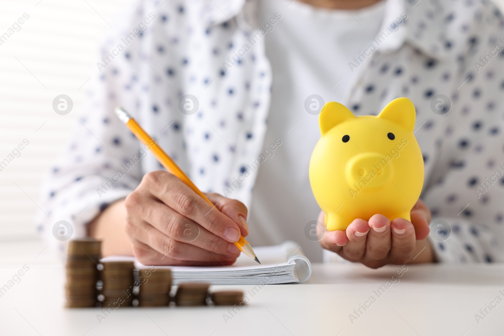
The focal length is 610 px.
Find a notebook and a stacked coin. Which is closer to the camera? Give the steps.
Notebook: at (245, 267), depth ≈ 45.3 cm
Stacked coin: at (82, 272), depth ≈ 38.3 cm
Depths: 38.3 < 45.3
Closer to the camera: stacked coin
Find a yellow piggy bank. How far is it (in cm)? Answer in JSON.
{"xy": [366, 164], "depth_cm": 43.4}
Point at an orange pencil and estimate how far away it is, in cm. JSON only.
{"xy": [173, 168], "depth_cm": 51.4}
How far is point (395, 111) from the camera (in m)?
0.464
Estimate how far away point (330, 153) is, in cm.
45.6
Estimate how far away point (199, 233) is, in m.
0.476
